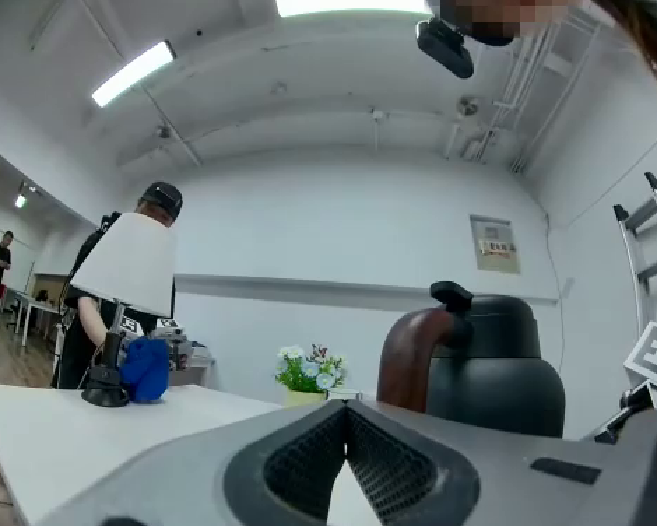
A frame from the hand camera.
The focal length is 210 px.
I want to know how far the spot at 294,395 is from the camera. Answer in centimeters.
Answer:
41.3 centimeters
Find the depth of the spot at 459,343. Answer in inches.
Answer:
4.9 inches
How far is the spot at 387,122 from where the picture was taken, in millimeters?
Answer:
2033 millimeters
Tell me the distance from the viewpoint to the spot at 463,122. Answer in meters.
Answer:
1.727 meters
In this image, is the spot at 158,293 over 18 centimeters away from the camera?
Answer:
Yes
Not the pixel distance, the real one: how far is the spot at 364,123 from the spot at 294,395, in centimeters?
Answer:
253.2 centimeters
